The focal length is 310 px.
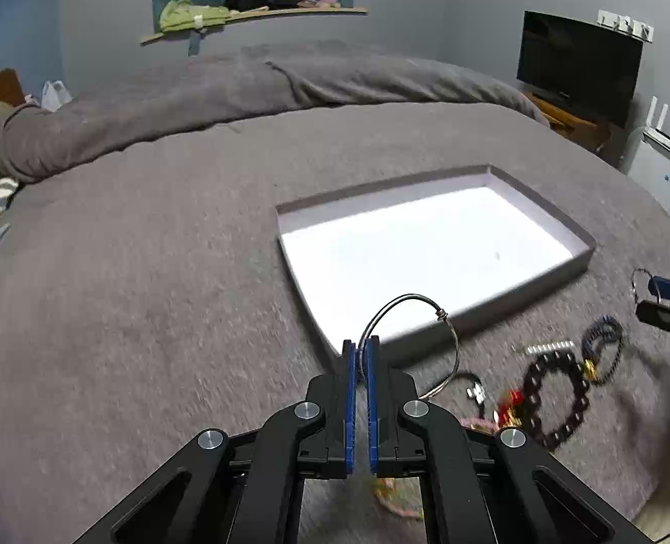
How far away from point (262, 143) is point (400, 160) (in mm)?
262

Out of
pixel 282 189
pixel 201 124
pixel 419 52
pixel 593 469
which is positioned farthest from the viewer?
pixel 419 52

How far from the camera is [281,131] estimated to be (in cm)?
58.3

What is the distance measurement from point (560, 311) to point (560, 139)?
0.62 meters

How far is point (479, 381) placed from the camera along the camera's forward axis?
0.619ft

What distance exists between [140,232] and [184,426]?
0.943 feet

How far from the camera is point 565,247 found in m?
0.28

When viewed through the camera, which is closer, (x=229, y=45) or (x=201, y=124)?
(x=201, y=124)

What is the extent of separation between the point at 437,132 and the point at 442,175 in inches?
10.34

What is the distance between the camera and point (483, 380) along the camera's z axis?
19.0cm

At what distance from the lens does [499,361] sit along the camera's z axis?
199mm

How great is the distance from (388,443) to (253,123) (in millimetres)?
717

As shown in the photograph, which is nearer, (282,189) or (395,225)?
(395,225)

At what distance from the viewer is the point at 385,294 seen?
26.1cm

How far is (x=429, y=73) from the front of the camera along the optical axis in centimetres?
71.0

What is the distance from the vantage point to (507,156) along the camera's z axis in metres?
0.48

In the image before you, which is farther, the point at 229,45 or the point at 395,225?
the point at 229,45

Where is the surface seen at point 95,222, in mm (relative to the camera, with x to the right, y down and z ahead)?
(-389, -79, 391)

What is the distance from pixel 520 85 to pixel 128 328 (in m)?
2.16

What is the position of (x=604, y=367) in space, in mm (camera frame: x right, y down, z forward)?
(243, 88, 196)

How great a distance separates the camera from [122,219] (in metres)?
0.39

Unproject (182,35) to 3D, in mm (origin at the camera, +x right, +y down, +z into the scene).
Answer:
(-1087, -1593, 1474)

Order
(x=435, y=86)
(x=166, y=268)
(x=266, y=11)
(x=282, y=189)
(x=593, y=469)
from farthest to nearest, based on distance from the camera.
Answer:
1. (x=266, y=11)
2. (x=435, y=86)
3. (x=282, y=189)
4. (x=166, y=268)
5. (x=593, y=469)
